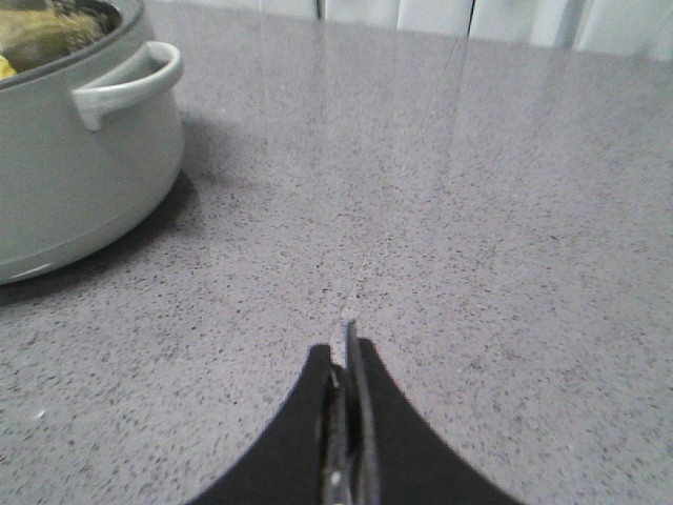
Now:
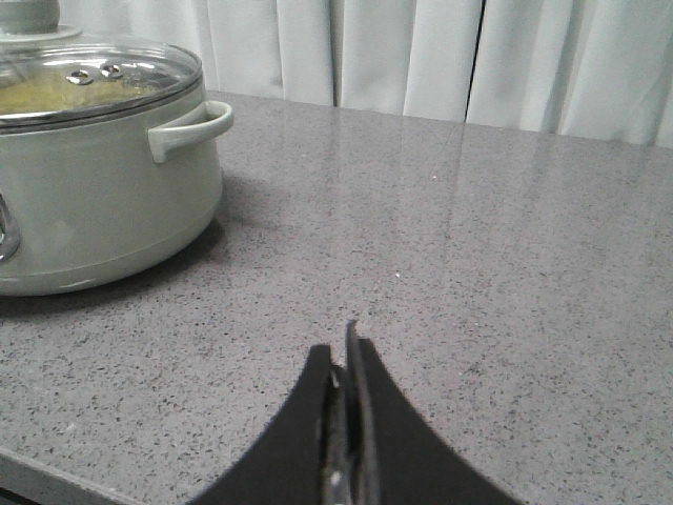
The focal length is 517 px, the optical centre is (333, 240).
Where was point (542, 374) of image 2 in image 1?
[551, 368]
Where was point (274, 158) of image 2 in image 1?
[250, 92]
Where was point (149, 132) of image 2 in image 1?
[77, 93]
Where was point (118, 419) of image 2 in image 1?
[71, 442]
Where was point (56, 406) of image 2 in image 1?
[1, 428]
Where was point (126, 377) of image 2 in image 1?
[80, 387]
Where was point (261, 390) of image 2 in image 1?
[233, 401]
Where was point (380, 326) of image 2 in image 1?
[369, 312]
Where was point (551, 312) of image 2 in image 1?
[563, 287]
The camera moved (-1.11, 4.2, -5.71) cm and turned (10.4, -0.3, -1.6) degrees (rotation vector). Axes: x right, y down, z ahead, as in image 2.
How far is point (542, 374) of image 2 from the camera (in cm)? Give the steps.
Match in image 1: (551, 368)
Lens distortion: small
Corrected for the turn = (551, 368) rotated by (-10.4, 0.3, 1.6) degrees = (564, 481)
Parallax in y = 481 - 374 = 107 px
Pixels from centre = 481 - 240 = 241 px
Depth = (focal length * move down - pixels from centre * move ahead) / parallax = (517 * 4.2 - 241 * (-5.71)) / 107 = (2171.4 - (-1376.11)) / 107 = 3547.51 / 107 = 33.2 cm
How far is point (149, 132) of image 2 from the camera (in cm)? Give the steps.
Match in image 1: (77, 93)
Lens distortion: small
Corrected for the turn = (77, 93) rotated by (-10.4, 0.3, 1.6) degrees = (92, 184)
Parallax in x = 92 - 149 = -57 px
Pixels from centre = 92 - 333 = -241 px
Depth = (focal length * move right - pixels from centre * move ahead) / parallax = (517 * (-1.11) - (-241) * (-5.71)) / (-57) = (-573.87 - 1376.11) / (-57) = -1949.98 / (-57) = 34.2 cm
